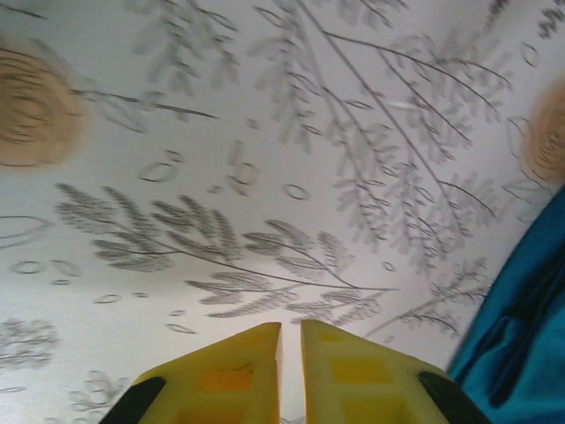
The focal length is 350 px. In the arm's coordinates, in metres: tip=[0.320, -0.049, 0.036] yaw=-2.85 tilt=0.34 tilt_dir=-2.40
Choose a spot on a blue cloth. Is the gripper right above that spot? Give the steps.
Blue cloth: at (508, 362)
Going straight down, the gripper lands at: (270, 296)
Offset right in the image ≈ 0.104 m
Offset up in the image ≈ -0.048 m
Image right, in the arm's axes = (cos(yaw), sin(yaw)) = (cos(-2.85), sin(-2.85)) = (-0.958, -0.287)
Image up, in the arm's axes = (-sin(yaw), cos(yaw)) = (0.287, -0.958)
Move = offset right · image right + offset up · image up = 0.104 · (-0.958, -0.287) + (-0.048) · (0.287, -0.958) = (-0.113, 0.016) m
New position = tip + move = (0.320, -0.049) + (-0.113, 0.016) = (0.207, -0.033) m
Distance to move = √((-0.113)² + 0.016²) = 0.114 m
Lined up (within 0.02 m)? 0.114 ≥ 0.02, so no
